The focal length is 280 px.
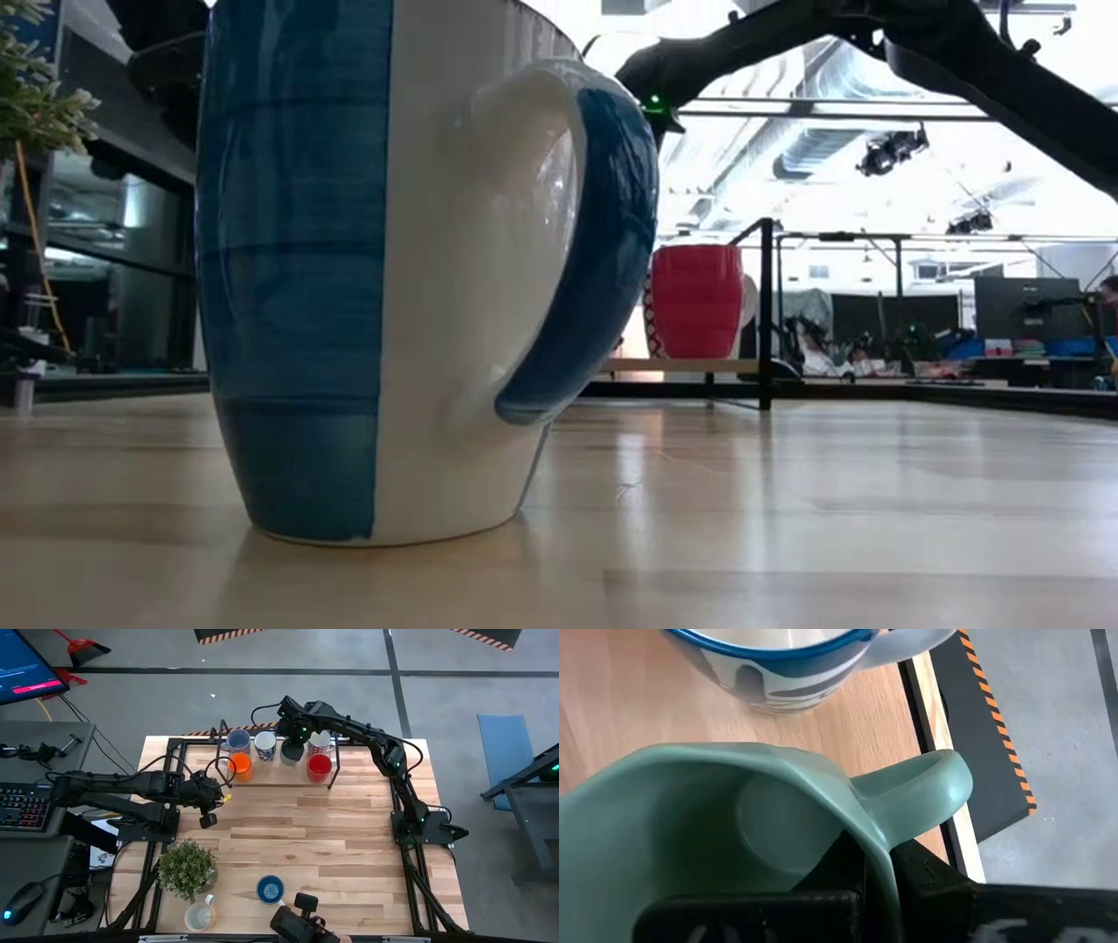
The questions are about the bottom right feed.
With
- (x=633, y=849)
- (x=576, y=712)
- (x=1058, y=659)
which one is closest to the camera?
(x=633, y=849)

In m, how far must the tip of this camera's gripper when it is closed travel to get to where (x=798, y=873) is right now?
0.04

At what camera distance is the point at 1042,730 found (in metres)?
1.14

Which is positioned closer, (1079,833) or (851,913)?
(851,913)

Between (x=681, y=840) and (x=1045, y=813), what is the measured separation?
54.20 inches

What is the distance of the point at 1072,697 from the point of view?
1155 millimetres

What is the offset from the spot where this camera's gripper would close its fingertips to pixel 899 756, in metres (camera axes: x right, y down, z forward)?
(0.026, -0.039, 0.078)

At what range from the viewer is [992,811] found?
1111 mm

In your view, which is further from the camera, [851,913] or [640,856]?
[640,856]

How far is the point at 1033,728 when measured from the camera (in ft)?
3.72

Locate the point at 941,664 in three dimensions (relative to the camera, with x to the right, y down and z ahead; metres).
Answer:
(0.368, -0.465, 1.065)

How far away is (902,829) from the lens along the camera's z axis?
0.09 meters

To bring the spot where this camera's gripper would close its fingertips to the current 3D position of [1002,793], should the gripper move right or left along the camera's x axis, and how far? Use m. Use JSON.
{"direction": "right", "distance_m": 0.614}

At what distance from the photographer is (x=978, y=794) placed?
1.10m

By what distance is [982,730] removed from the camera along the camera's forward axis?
43.04 inches

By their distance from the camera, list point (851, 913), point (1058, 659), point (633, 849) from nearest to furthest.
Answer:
point (851, 913), point (633, 849), point (1058, 659)

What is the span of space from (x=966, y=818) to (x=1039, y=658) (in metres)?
1.25

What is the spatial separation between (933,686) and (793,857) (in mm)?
180

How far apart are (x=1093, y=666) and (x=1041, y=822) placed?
688mm

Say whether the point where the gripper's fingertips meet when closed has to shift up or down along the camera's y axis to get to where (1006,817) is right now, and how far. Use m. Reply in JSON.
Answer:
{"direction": "down", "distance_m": 0.103}

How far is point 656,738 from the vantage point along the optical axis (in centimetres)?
16.5

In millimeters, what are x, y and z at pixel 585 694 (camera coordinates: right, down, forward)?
(-147, -53, 159)

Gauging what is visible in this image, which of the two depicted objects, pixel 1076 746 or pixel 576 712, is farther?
pixel 1076 746

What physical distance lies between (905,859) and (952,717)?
3.642ft

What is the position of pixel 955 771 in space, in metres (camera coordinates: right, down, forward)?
(0.038, -0.005, 0.097)

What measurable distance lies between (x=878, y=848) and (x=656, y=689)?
0.17 meters

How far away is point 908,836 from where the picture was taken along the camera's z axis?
89mm
